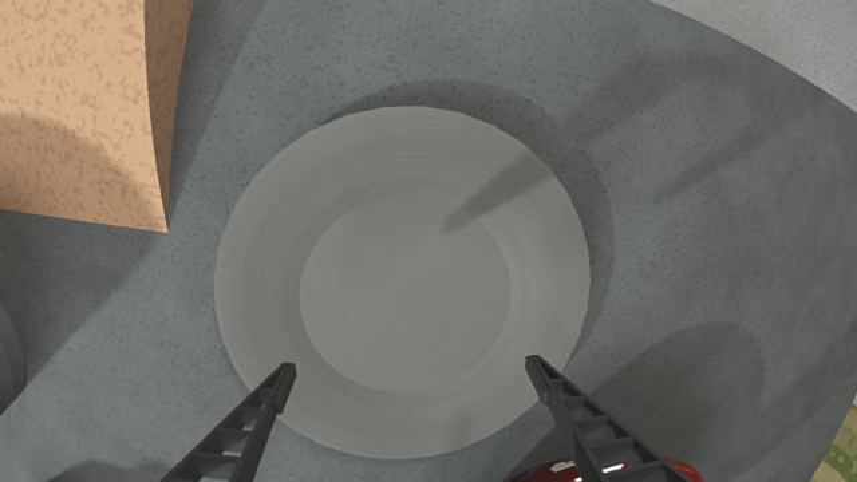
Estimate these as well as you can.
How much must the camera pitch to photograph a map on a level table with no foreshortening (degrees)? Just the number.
17
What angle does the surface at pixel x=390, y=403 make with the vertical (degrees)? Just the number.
68
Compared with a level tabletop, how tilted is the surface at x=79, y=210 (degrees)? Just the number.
25
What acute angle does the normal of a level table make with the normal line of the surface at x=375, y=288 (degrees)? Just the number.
0
